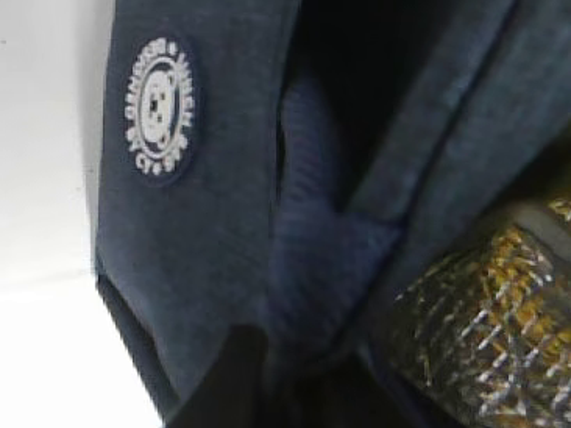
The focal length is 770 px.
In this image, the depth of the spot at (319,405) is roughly 10.1 centimetres.
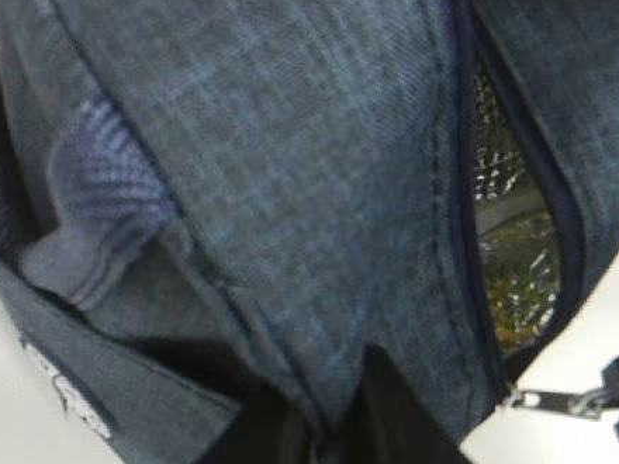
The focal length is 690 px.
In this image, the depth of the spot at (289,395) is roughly 9.6 centimetres.
